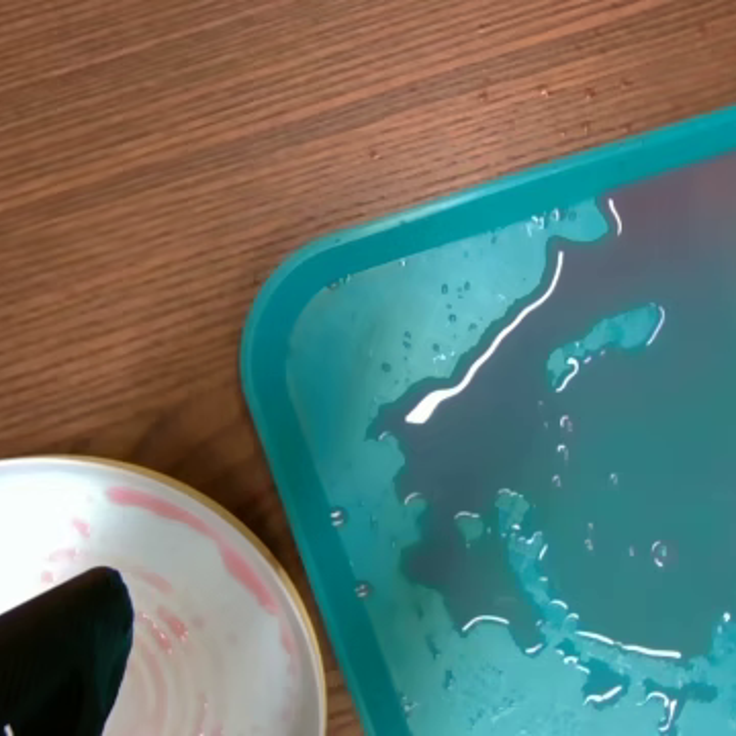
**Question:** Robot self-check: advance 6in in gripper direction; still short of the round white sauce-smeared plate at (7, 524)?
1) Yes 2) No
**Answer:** 2)

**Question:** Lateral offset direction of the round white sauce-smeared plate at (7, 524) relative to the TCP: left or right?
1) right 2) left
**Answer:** 2)

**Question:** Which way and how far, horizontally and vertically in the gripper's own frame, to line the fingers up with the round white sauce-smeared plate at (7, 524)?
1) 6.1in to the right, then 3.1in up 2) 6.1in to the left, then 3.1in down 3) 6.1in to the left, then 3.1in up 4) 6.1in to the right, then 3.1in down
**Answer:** 2)

